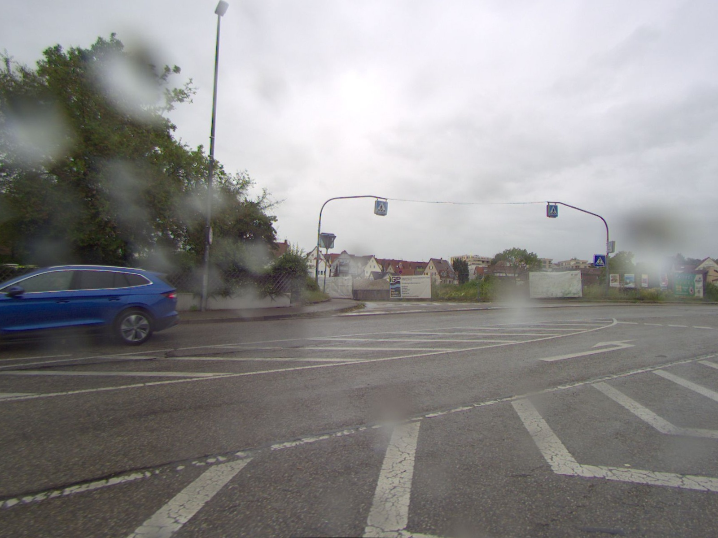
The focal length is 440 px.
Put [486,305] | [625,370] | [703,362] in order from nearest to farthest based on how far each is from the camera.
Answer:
[625,370]
[703,362]
[486,305]

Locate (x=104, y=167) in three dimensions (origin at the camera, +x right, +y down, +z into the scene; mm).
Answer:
(-7571, -2916, 12891)

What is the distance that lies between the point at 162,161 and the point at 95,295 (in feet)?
27.0

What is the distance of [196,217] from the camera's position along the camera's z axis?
1637 cm

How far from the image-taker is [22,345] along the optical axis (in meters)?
7.95

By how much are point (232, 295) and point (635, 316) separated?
14781 millimetres

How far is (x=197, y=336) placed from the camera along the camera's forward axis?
389 inches

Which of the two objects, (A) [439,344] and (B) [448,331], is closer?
(A) [439,344]

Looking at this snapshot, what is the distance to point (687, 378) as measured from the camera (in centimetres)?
680

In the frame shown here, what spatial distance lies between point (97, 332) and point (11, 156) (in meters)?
10.2

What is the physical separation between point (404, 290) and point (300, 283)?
18.5m

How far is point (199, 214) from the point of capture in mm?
16876

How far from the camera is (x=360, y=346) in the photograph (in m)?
9.18

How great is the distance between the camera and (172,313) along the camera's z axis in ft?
31.1

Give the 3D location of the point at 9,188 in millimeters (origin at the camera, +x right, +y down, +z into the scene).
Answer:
(-11040, -2423, 13599)

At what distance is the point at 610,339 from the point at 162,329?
10299 mm

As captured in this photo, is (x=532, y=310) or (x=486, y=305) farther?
(x=486, y=305)

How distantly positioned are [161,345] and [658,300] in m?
27.3

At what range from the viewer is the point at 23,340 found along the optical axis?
8019mm

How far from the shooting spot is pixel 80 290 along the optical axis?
28.2 ft

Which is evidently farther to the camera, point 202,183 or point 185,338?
point 202,183

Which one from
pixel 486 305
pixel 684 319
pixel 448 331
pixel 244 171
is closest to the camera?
pixel 448 331

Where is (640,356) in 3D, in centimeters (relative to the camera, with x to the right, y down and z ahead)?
(534, 161, 859)
